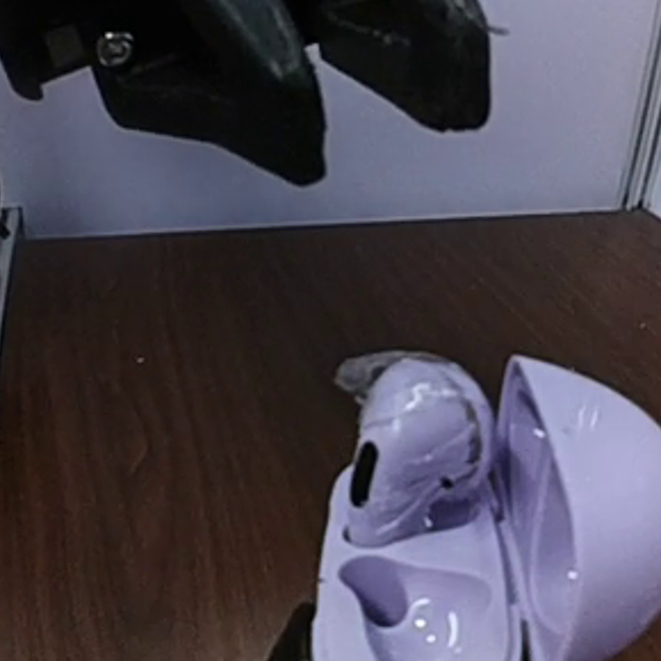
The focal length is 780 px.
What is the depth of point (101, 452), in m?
0.42
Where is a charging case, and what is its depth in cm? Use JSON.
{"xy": [552, 570], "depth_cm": 6.9}
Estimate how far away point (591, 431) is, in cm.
7.4
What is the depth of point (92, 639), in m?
0.30
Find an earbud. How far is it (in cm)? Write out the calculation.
Position in the image: (425, 450)
Edges: (411, 535), (438, 362)
Size in the image = sqrt((438 - 411)^2 + (535 - 362)^2) = 175 px
Physical size ≈ 2.0 cm
Depth = focal length * physical size / size in the image = 780 * 2.0 / 175 = 8.9 cm
